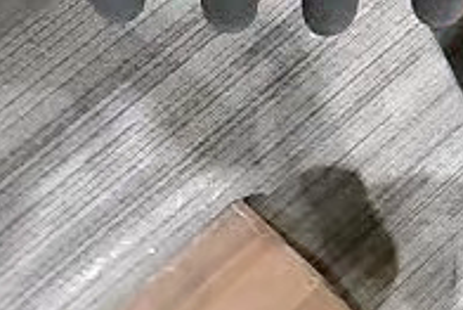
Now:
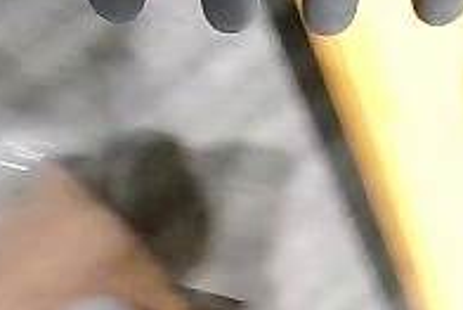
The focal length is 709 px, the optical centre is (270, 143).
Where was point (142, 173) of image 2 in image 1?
[325, 210]
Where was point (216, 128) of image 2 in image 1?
[395, 161]
